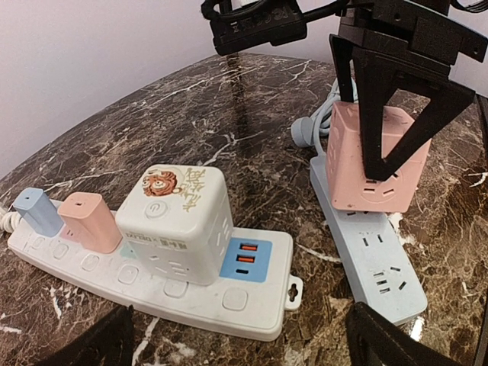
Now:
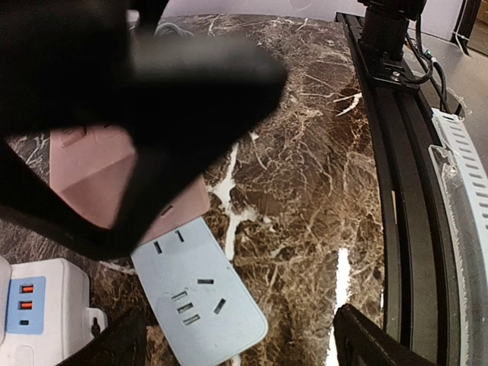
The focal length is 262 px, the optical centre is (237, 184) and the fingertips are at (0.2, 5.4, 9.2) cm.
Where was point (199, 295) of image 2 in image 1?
[391, 276]
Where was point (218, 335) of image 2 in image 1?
[399, 302]
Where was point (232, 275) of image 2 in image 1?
[410, 269]
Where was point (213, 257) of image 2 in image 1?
[400, 255]
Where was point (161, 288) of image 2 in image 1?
[367, 267]
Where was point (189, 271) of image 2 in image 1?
[385, 260]
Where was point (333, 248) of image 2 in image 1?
[458, 275]
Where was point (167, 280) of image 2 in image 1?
[371, 263]
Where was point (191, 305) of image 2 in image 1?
[385, 281]
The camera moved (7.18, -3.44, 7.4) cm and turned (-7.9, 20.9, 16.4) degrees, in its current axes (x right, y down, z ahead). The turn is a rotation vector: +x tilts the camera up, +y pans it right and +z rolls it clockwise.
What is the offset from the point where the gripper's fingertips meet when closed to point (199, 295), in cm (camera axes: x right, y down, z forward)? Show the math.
Same point in image 1: (391, 276)
Lens distortion: significant, but it mostly cancels in the depth
Without the rotation = (391, 276) rotated by (7.9, -20.9, -16.4) degrees = (291, 201)
Shift in y = 201 - 295 = -94 px
Pixels from centre = 201 - 184 = 17 px
Depth = (focal length * move down - pixels from centre * move ahead) / shift = (262 * (-3.44) - 17 * 7.4) / (-94) = (-901.28 - 125.8) / (-94) = -1027.08 / (-94) = 10.9 cm
Right of the camera ~ -1.7 cm
Down from the camera ~ 5.0 cm
From the fingertips = (right, down, depth) - fingertips = (-1.7, 5.0, 10.9) - (0.2, 5.4, 9.2) = (-1.9, -0.4, 1.7) cm
Between the fingers? no
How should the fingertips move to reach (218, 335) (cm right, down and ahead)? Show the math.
Same point in image 1: (399, 302)
Lens distortion: significant, but it mostly cancels in the depth
Without the rotation = (399, 302) rotated by (7.9, -20.9, -16.4) degrees = (301, 219)
Shift in y = 219 - 335 = -116 px
Pixels from centre = 219 - 184 = 35 px
Depth = (focal length * move down - pixels from centre * move ahead) / shift = (262 * (-3.44) - 35 * 7.4) / (-116) = (-901.28 - 259) / (-116) = -1160.28 / (-116) = 10.0 cm
Right of the camera ~ -0.8 cm
Down from the camera ~ 6.5 cm
From the fingertips = (right, down, depth) - fingertips = (-0.8, 6.5, 10.0) - (0.2, 5.4, 9.2) = (-1.0, 1.1, 0.8) cm
Between the fingers? maybe
